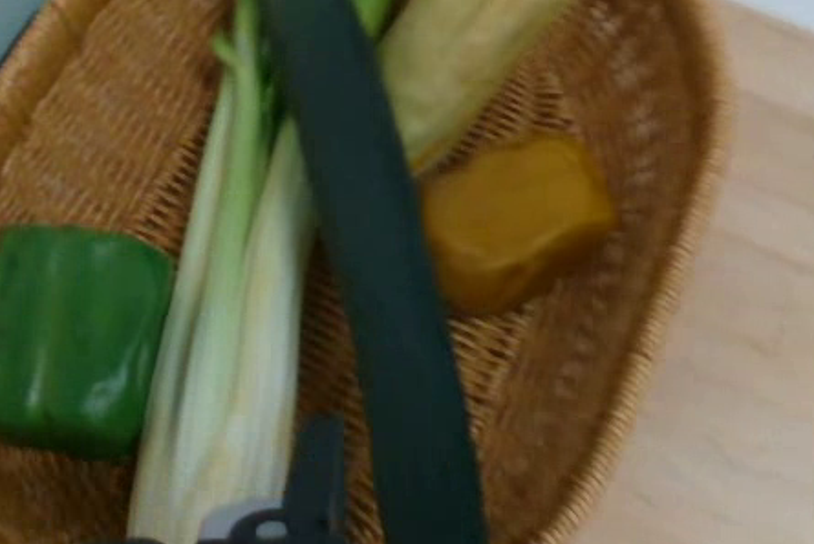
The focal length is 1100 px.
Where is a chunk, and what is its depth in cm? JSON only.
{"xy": [516, 217], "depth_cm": 42.5}
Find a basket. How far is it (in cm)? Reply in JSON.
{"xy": [92, 76], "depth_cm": 45.9}
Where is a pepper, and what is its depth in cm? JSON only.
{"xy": [70, 339], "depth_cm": 38.8}
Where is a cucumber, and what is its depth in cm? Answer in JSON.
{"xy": [375, 279], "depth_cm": 36.9}
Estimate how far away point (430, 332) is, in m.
0.358
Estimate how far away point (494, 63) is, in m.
0.440
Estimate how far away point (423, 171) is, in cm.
47.4
